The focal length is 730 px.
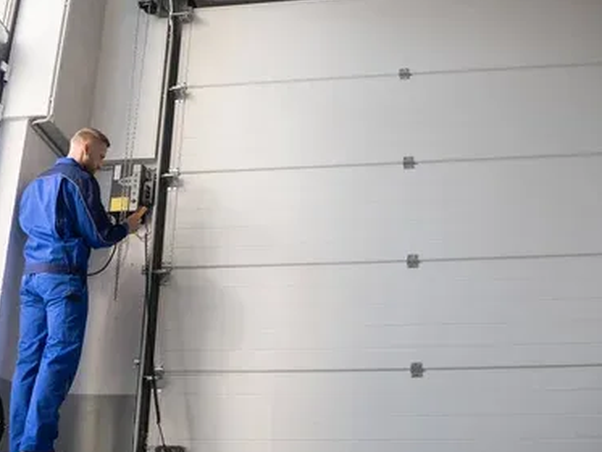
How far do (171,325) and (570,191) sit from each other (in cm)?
278

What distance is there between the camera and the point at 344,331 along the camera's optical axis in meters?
4.68

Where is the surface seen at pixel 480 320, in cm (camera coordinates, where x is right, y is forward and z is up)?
(113, 463, -60)

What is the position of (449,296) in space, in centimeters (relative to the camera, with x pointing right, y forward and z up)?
(95, 468, -45)

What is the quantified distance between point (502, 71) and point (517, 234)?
4.04 feet

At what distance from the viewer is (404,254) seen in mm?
4797

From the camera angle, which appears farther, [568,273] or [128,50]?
[128,50]

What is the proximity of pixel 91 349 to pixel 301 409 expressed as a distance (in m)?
1.48

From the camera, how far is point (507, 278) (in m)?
4.68

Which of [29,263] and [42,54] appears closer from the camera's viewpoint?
[29,263]

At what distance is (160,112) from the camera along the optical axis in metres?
5.34

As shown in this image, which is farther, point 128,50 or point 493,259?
point 128,50

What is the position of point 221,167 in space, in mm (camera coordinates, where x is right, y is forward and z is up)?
(-565, 5173, 420)

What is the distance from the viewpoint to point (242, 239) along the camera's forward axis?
498cm

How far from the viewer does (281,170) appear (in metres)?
5.09

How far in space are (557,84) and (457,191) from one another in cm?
108

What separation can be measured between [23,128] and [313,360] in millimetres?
2432

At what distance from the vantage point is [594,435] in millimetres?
4341

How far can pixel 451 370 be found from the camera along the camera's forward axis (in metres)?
4.55

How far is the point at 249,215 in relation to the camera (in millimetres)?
5021

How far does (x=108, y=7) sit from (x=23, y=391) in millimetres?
3196
